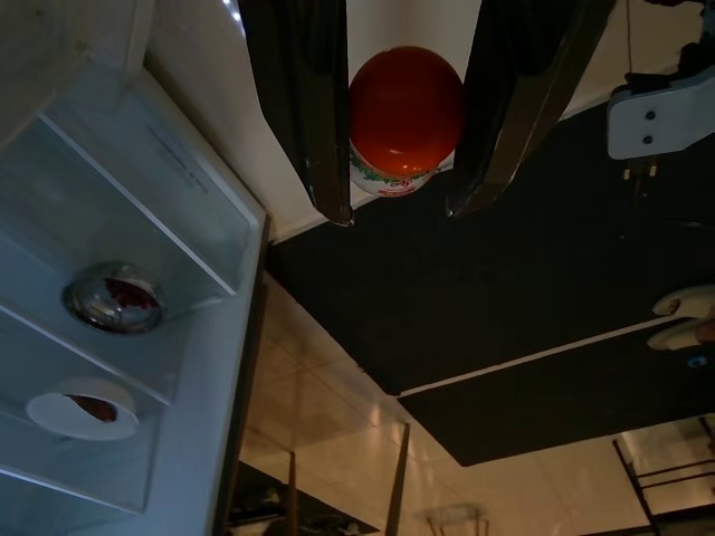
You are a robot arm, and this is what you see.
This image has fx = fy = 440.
Question: Tell which is farther away: point (278, 121) or point (54, 128).
Answer: Point (54, 128)

Question: Checking: how far is point (50, 412) from my camera right now? Report lengths in centimeters.
Answer: Roughly 63.7cm

Question: Find the distance between point (31, 422) and the camera. Report lengths in centimeters.
Answer: Roughly 65.2cm

Question: Estimate, in the real 3D scene, the distance from point (50, 412) to point (695, 217). Report lengths in centimeters.
Answer: Roughly 123.4cm

